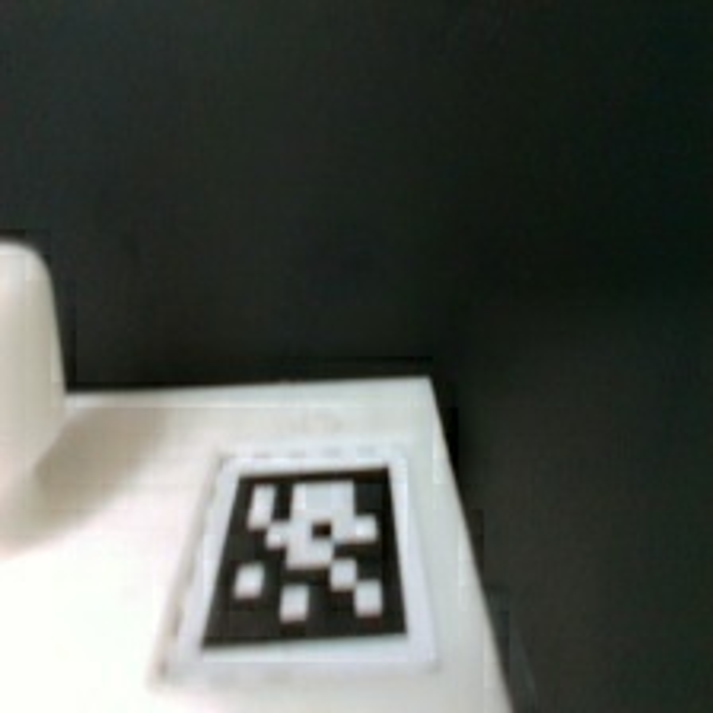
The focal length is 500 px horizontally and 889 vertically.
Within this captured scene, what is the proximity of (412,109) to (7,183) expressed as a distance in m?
0.063

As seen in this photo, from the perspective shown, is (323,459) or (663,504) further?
(663,504)

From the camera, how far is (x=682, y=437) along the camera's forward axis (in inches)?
3.52

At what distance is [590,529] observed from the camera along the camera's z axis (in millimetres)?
92

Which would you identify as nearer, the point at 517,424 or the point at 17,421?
the point at 17,421

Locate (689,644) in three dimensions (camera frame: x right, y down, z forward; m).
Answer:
(0.064, 0.032, 0.098)

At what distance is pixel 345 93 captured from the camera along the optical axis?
77 mm

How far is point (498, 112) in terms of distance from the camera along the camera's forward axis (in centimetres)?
7.8

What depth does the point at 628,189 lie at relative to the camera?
0.264 ft

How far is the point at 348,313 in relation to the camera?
0.274ft

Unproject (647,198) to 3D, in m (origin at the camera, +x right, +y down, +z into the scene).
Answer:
(0.046, -0.014, 0.081)

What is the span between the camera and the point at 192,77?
76mm

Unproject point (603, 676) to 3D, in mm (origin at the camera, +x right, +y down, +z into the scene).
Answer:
(47, 36, 99)

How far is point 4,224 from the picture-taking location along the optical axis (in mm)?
79

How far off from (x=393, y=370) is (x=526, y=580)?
0.035 meters

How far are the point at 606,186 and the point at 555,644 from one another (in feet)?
0.162

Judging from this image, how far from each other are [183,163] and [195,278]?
0.034 feet

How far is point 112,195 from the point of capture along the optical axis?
3.11 inches

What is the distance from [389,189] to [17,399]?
0.173 ft
